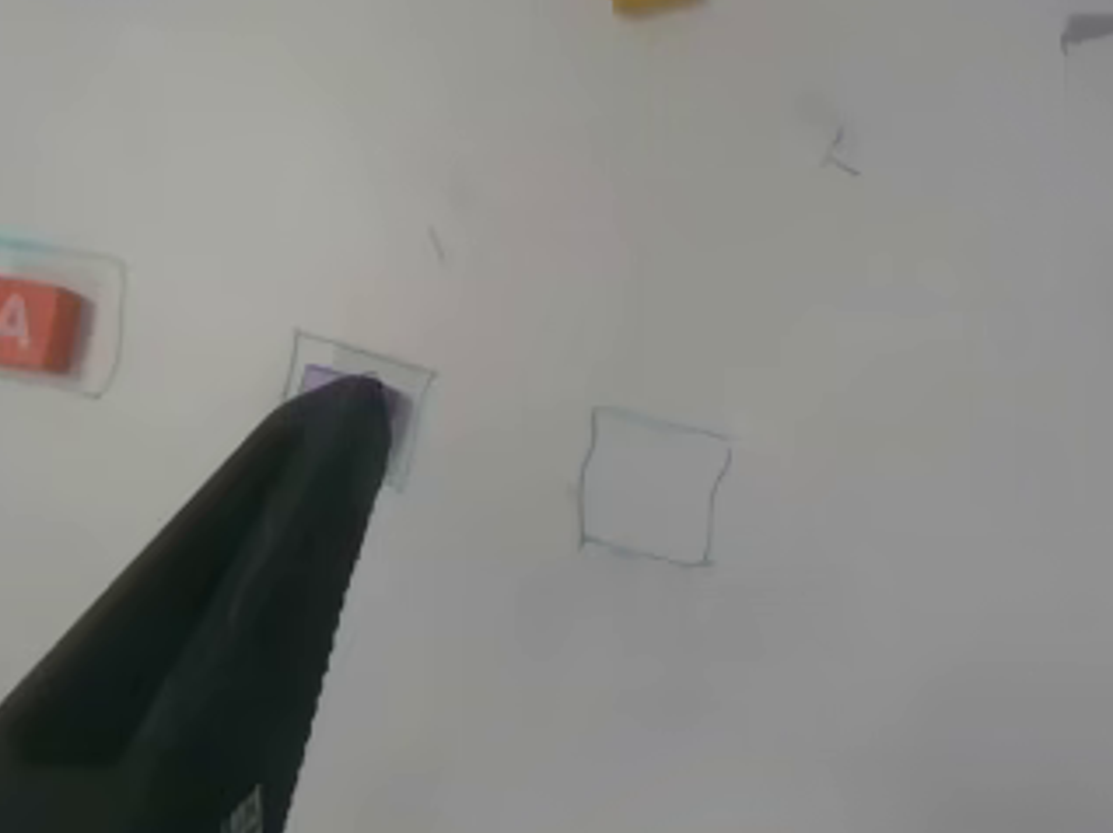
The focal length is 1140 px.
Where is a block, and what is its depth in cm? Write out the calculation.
Location: (19, 323)
Edge pixels: (15, 370), (29, 280)
Size in pixels = √((29 - 15)² + (370 - 280)²) = 91 px
Physical size ≈ 3.2 cm
Depth = focal length · physical size / size in pixels = 1140 · 3.2 / 91 = 40.1 cm
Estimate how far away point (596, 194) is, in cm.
41.1
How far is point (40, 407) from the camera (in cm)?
40.5
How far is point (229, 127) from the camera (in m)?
0.411
